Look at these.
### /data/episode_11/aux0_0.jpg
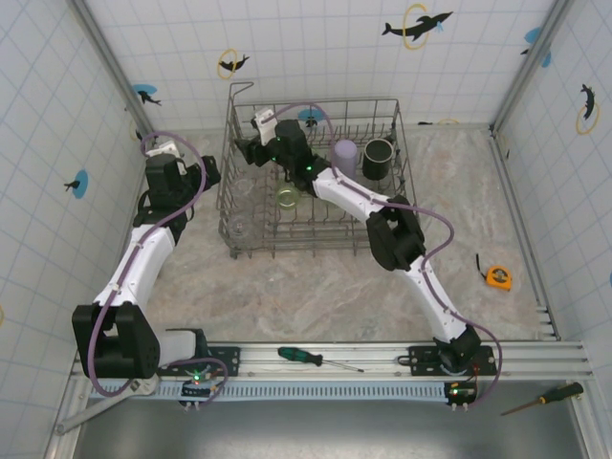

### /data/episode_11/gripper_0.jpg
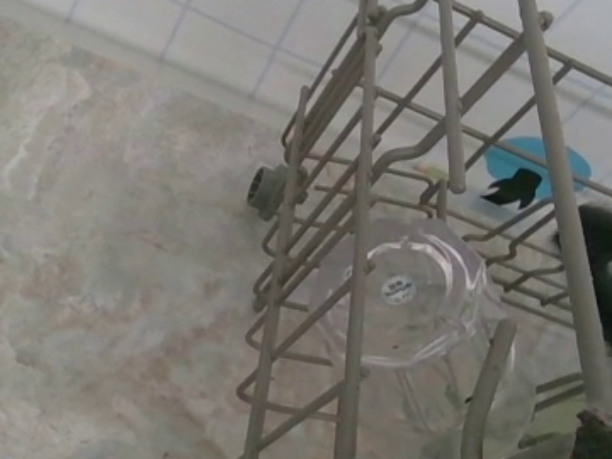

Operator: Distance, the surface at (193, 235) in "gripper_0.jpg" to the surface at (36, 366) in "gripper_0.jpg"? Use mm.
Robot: 124
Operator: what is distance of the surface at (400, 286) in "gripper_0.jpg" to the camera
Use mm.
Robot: 257
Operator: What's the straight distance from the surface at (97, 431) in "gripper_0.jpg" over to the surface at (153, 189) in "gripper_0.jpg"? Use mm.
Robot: 155
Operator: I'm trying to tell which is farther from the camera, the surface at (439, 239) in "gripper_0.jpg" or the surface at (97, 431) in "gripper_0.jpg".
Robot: surface at (97, 431) in "gripper_0.jpg"
